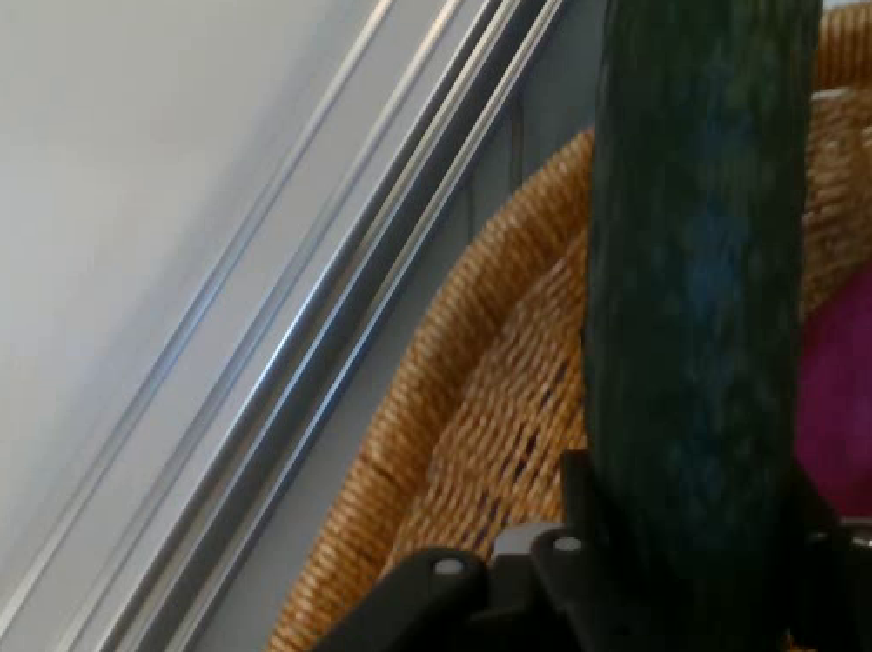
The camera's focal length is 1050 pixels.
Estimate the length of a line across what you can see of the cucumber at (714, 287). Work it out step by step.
Physical size ≈ 2.9 cm
Endpoints: (586, 281), (798, 292)
Size in the image = √((798 − 586)² + (292 − 281)²) = 212 px
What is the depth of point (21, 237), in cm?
43.9
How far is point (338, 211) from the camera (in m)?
0.43
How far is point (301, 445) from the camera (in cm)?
43.1
